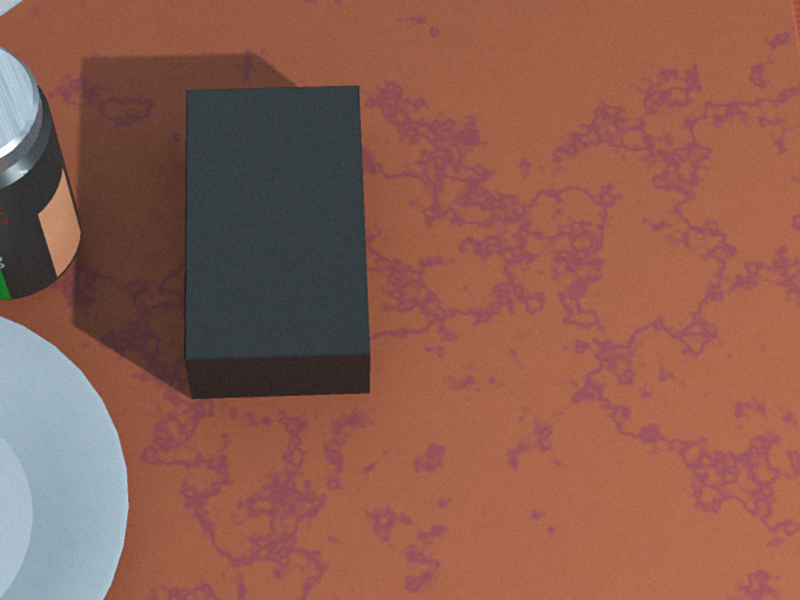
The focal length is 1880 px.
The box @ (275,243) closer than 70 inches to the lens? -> yes
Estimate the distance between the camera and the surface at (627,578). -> I'd estimate 32.8 inches.
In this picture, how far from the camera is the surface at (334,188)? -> Close to 34.2 inches.
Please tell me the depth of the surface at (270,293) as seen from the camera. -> Around 33.2 inches.
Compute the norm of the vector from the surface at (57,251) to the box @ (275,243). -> Approximately 4.0 inches.
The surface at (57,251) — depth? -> It's roughly 34.3 inches from the lens.
